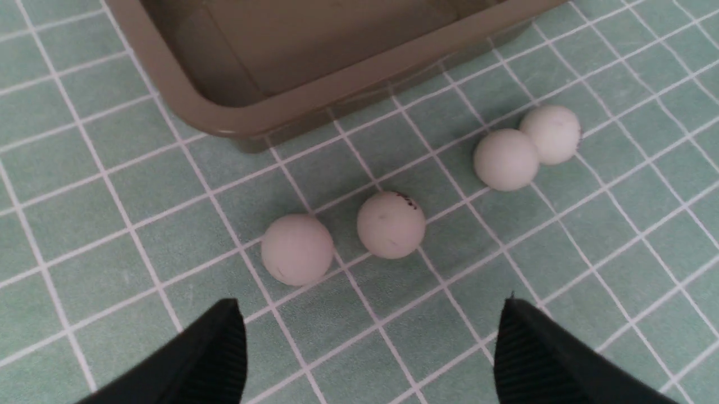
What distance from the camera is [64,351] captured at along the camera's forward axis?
236 millimetres

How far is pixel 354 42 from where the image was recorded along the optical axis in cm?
32.5

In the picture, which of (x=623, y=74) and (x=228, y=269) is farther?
(x=623, y=74)

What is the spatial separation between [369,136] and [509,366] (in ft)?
0.708

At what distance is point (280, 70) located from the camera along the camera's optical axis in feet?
1.007

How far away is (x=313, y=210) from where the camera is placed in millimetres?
285

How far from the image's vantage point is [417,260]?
11.32 inches

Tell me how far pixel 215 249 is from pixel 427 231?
0.119 m

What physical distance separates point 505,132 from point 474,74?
66mm

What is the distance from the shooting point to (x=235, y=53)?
0.305 metres

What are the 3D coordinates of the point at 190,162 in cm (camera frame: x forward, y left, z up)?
(28.1, 9.4, 2.6)

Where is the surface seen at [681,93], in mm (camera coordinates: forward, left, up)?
(375, -235, 85)

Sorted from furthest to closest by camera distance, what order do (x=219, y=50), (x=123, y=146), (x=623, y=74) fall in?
(x=623, y=74) → (x=219, y=50) → (x=123, y=146)

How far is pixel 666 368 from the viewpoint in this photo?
0.297 meters

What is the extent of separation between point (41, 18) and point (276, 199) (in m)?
0.174

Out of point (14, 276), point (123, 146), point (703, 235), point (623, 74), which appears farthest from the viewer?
point (623, 74)

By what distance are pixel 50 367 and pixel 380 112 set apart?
0.220 metres

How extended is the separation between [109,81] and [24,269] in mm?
112

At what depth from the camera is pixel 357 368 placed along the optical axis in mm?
260

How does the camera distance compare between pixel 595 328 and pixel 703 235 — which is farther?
pixel 703 235

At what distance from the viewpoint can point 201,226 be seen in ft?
0.883

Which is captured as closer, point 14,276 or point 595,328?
point 14,276

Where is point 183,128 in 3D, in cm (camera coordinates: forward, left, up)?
(28.7, 10.0, 4.6)
